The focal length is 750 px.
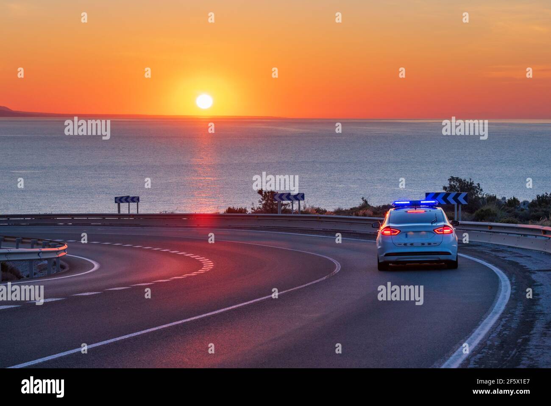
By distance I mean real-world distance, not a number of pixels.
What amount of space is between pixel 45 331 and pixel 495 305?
22.9ft

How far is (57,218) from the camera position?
49.1 meters

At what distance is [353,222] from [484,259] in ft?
48.3

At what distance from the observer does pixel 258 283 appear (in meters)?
16.3

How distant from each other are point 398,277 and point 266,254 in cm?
859

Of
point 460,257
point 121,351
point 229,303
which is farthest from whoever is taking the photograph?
point 460,257

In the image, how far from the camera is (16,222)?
49.0 m

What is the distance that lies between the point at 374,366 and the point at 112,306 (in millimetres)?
6248

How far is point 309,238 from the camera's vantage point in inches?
1272

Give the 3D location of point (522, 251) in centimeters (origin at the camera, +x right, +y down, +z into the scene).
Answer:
(718, 141, 2177)

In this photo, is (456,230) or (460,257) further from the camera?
(456,230)

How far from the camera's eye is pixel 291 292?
1445 cm

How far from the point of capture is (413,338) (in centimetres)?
942

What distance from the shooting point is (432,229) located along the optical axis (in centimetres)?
1712

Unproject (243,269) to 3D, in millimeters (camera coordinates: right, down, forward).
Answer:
(-836, 1762, 19812)

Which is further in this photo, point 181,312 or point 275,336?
point 181,312

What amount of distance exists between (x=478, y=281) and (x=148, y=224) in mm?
32032

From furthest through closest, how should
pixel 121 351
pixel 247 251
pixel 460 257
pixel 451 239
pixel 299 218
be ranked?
pixel 299 218 > pixel 247 251 > pixel 460 257 > pixel 451 239 > pixel 121 351

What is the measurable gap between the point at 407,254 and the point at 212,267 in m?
6.17

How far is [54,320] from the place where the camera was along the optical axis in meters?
11.1

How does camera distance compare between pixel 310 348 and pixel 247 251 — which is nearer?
pixel 310 348

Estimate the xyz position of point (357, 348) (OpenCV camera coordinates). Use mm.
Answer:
(972, 1720, 8828)

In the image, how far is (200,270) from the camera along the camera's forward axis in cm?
2009
